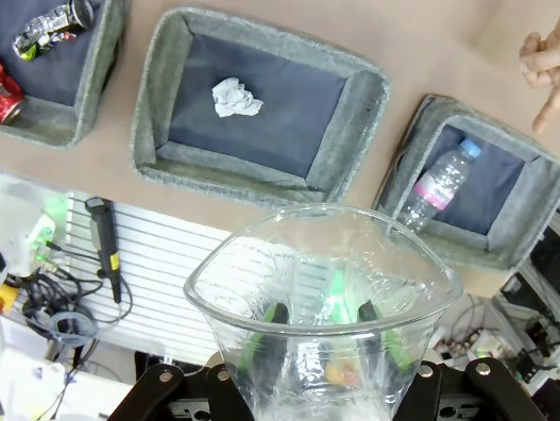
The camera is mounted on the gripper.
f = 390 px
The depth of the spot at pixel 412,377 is 3.7 inches.
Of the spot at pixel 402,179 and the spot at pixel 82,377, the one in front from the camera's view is the spot at pixel 402,179.
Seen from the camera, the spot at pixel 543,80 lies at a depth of 14.5 inches.
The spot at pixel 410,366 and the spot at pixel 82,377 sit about 39.4 inches from each other.
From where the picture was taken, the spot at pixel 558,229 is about 57.3 inches away.
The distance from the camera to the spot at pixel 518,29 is 18.4 inches.
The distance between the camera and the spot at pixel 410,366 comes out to 3.6 inches.
